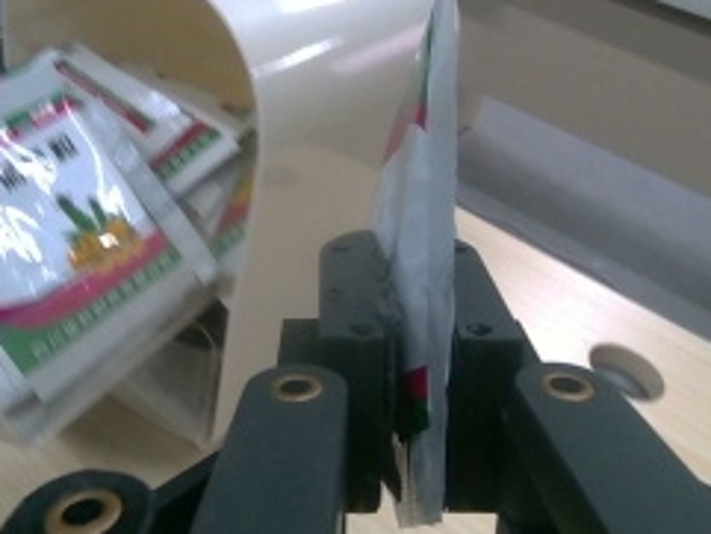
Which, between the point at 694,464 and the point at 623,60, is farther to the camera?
the point at 623,60

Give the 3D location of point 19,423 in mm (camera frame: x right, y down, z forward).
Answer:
(-95, 44, 179)

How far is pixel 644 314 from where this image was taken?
479 millimetres

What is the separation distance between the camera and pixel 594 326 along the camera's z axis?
1.483ft

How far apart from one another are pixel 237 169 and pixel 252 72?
0.245 feet

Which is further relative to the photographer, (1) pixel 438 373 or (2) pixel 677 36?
(2) pixel 677 36

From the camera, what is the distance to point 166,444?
302mm

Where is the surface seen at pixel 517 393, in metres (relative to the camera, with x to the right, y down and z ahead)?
(0.018, 0.014, 0.071)

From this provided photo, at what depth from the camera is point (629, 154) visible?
1.528 meters

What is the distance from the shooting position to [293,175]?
0.719 feet

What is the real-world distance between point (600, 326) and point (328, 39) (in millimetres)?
320

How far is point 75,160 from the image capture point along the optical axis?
19.3cm

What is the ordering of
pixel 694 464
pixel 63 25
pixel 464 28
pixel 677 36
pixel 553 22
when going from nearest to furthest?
pixel 63 25, pixel 694 464, pixel 677 36, pixel 553 22, pixel 464 28

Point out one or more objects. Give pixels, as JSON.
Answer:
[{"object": "thin sachet", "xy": [417, 213]}]

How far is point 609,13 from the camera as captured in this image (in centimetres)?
140.5

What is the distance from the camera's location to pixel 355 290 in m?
0.089

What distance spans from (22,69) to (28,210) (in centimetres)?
4.7

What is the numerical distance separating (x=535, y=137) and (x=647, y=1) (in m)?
0.999
